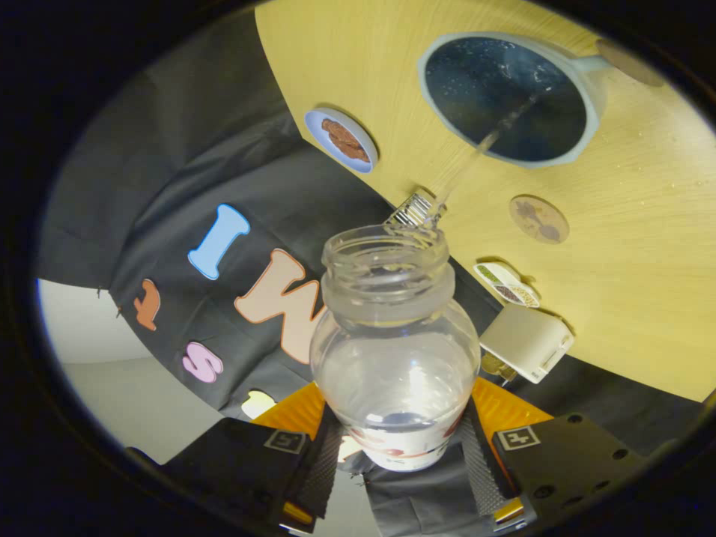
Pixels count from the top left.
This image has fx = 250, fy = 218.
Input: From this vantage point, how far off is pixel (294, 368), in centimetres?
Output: 83 cm
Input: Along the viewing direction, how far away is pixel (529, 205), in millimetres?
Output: 245 mm
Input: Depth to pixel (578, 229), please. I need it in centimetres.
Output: 20 cm
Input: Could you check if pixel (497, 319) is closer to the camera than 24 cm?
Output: nope
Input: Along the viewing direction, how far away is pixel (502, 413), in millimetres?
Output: 74 mm
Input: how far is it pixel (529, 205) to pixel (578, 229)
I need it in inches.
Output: 3 in
